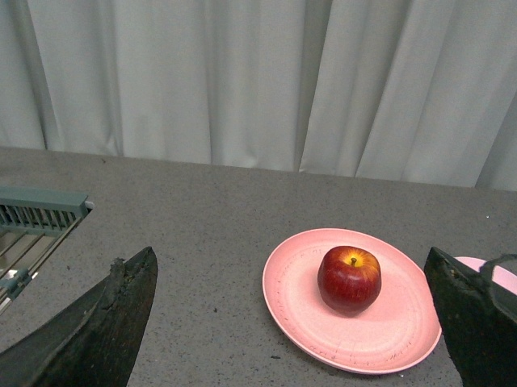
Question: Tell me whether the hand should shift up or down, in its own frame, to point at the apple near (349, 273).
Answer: It's down.

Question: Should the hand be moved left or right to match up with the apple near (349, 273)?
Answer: I'd say right.

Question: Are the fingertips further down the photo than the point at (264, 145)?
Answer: Yes.

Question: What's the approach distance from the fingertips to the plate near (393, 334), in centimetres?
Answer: Close to 17.3 cm.

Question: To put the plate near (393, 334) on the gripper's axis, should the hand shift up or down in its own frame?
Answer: Move the gripper down.

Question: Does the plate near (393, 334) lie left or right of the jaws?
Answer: Right, no doubt.

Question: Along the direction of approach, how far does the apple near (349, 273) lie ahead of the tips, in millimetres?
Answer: 199 mm in the pointing direction.

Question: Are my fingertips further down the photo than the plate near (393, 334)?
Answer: No.

